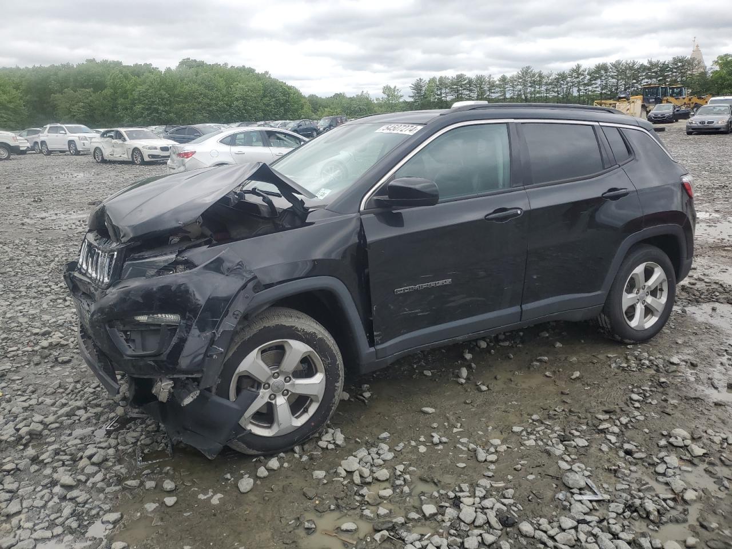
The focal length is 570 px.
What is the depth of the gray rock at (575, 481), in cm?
295.9
